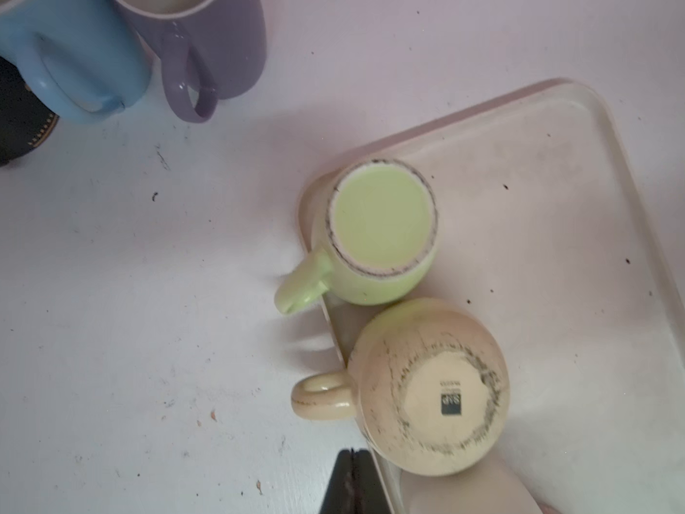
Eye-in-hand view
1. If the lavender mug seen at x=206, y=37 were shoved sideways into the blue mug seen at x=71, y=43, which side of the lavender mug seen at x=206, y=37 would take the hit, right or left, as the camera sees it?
left
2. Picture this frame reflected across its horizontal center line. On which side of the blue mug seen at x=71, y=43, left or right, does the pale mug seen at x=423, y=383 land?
right
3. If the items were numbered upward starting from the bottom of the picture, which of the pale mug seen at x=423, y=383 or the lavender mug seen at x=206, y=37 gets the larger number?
the lavender mug
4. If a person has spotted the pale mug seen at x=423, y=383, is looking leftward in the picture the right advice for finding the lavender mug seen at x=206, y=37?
yes
